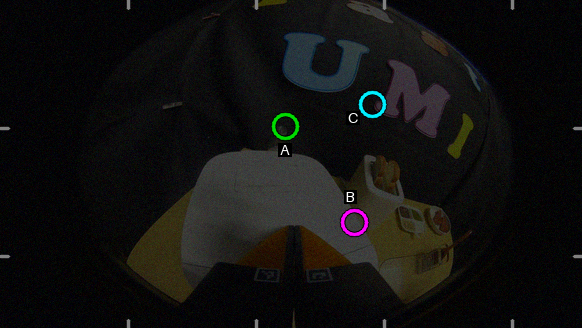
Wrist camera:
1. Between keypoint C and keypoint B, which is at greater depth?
keypoint C
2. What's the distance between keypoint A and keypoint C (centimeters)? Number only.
34.8
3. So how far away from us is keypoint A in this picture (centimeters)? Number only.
54.5
